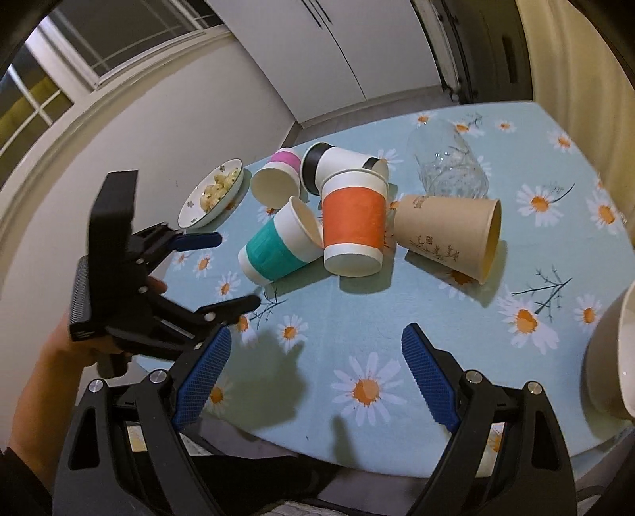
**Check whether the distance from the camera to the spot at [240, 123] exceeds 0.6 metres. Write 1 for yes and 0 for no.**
1

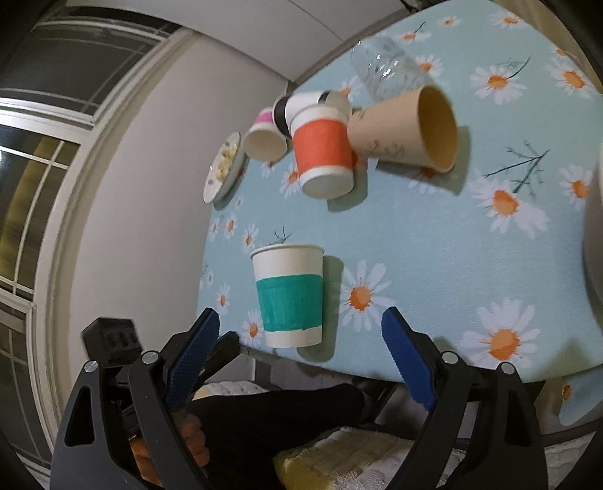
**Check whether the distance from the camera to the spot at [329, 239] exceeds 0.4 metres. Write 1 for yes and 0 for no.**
0

